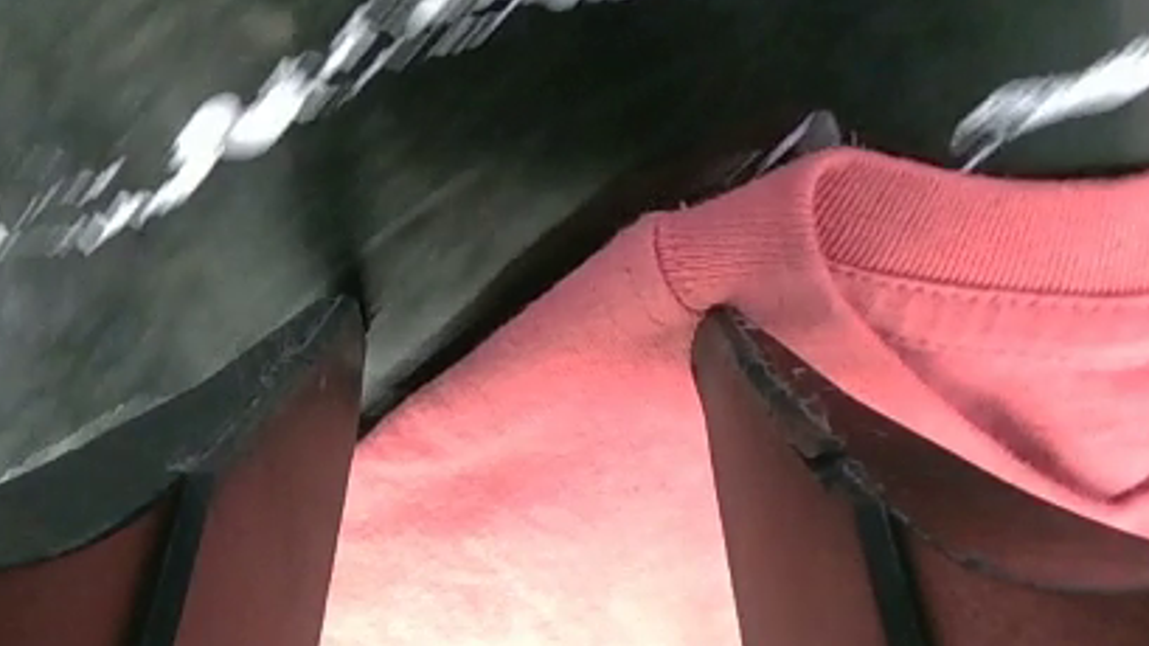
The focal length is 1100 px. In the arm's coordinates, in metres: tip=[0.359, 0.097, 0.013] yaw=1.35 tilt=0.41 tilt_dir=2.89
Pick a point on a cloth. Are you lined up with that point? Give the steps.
Cloth: pixel (1130, 344)
Where the gripper would land: (529, 343)
Offset right in the image ≈ 0.080 m
Offset up in the image ≈ 0.005 m
Image right, in the arm's axes = (cos(yaw), sin(yaw)) = (cos(1.35), sin(1.35)) = (0.219, 0.976)
Image up, in the arm's axes = (-sin(yaw), cos(yaw)) = (-0.976, 0.219)
Move = offset right × image right + offset up × image up = 0.080 × (0.219, 0.976) + 0.005 × (-0.976, 0.219) = (0.013, 0.079) m
New position = tip + move = (0.359, 0.097) + (0.013, 0.079) = (0.372, 0.176) m
Length of the move = √(0.013² + 0.079²) = 0.080 m
Lined up (within 0.02 m)? 0.080 ≥ 0.02, so no
